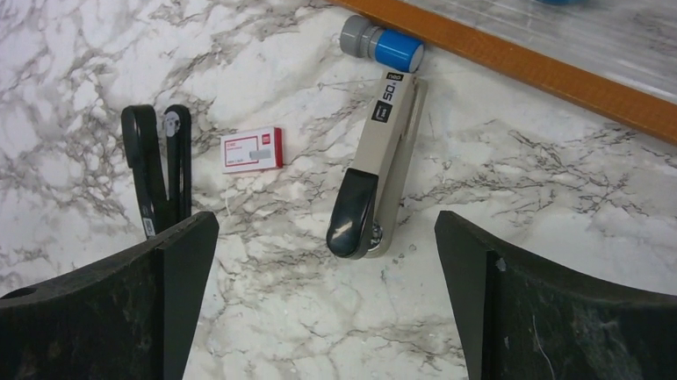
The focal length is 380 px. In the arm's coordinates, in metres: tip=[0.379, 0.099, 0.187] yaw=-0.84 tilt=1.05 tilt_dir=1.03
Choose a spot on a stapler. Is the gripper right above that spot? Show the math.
Stapler: pixel (370, 191)
Where the gripper would land: (434, 214)
Error right in the picture ≈ -0.032 m
Error up in the picture ≈ 0.017 m
Picture right, in the arm's axes = (cos(yaw), sin(yaw)) = (cos(-0.84), sin(-0.84)) = (0.667, -0.745)
Picture up, in the arm's axes = (-sin(yaw), cos(yaw)) = (0.745, 0.667)
Move = error right * picture right + error up * picture up = -0.032 * (0.667, -0.745) + 0.017 * (0.745, 0.667) = (-0.009, 0.035) m
Goal = tip + move = (0.379, 0.099) + (-0.009, 0.035) = (0.370, 0.134) m
Distance to move = sqrt((-0.009)^2 + 0.035^2) = 0.036 m
Lined up (within 0.02 m)? 0.036 >= 0.02, so no
